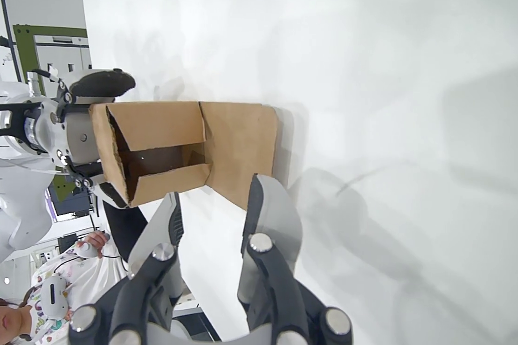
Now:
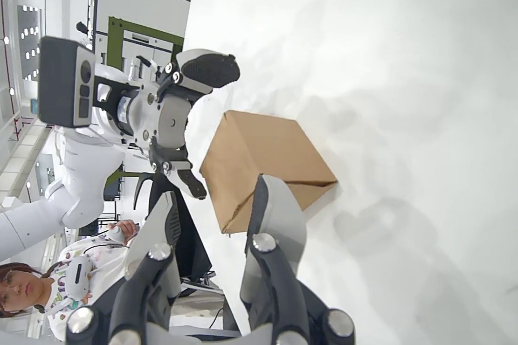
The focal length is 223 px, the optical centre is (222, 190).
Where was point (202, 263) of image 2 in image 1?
hidden
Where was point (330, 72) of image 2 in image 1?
[183, 32]
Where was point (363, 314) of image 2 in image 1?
hidden
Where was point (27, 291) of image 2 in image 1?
[5, 324]
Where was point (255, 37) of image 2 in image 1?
[130, 14]
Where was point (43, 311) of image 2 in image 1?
[29, 338]
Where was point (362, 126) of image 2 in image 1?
[214, 77]
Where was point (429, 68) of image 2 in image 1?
[240, 2]
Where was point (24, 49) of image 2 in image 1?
out of view
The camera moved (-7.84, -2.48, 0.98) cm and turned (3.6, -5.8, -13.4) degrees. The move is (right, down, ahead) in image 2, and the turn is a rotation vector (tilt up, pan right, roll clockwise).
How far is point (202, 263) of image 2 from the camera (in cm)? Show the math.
Same point in image 1: hidden, so can't triangulate
Depth by eye ≈ 77.1 cm
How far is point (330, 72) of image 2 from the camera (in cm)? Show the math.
Same point in image 1: (183, 32)
Lens distortion: small
With the camera's turn undone = (183, 32) rotated by (-3.6, 5.8, 13.4) degrees = (241, 51)
Parallax in x = 241 - 330 = -89 px
Pixels from centre = 241 - 222 = 19 px
Depth = (focal length * move right - pixels from centre * move ahead) / parallax = (223 * (-7.84) - 19 * 0.98) / (-89) = (-1748.32 - 18.62) / (-89) = -1766.94 / (-89) = 19.9 cm
